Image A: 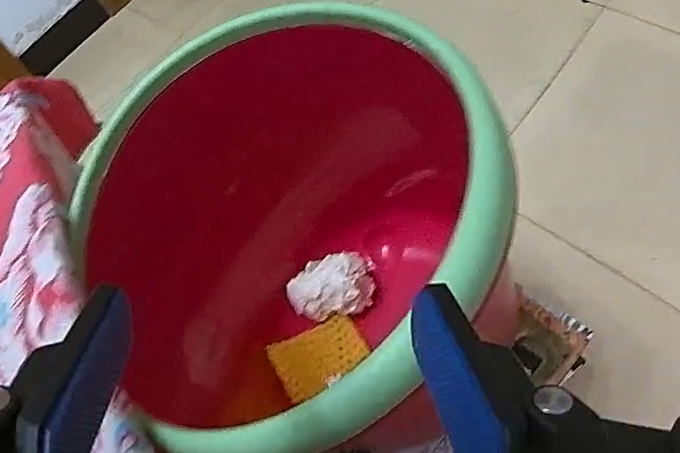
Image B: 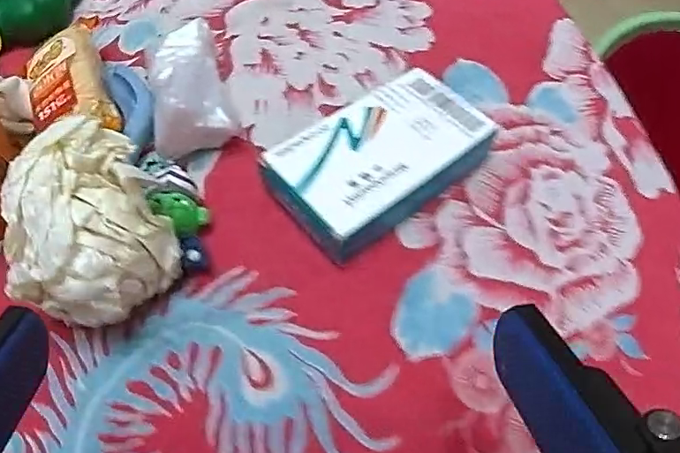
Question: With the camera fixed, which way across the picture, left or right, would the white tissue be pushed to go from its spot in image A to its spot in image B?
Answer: Left

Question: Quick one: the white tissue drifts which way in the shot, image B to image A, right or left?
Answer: Right

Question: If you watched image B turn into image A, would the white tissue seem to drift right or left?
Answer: Right

